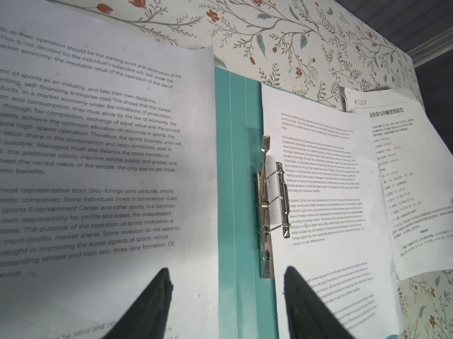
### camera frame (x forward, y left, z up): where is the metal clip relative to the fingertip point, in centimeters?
(9.1, -3.8, -1.1)

